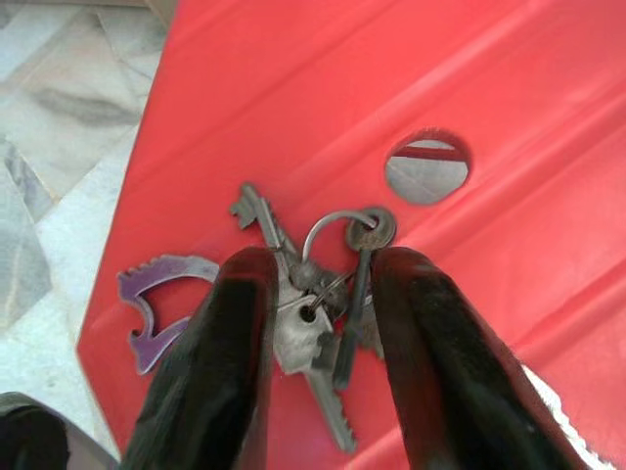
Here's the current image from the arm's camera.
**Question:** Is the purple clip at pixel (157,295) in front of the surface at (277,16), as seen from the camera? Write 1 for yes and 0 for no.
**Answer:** 1

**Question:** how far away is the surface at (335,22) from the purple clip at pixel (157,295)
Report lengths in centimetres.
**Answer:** That's roughly 13.1 cm.

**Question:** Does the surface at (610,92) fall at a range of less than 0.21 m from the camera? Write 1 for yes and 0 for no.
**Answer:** 1

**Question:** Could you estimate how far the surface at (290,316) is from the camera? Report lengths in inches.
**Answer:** Its depth is about 4.8 in.

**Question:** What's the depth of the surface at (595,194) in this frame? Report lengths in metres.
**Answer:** Estimated at 0.122 m.

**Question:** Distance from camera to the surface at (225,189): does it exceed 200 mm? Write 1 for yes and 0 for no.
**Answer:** 0

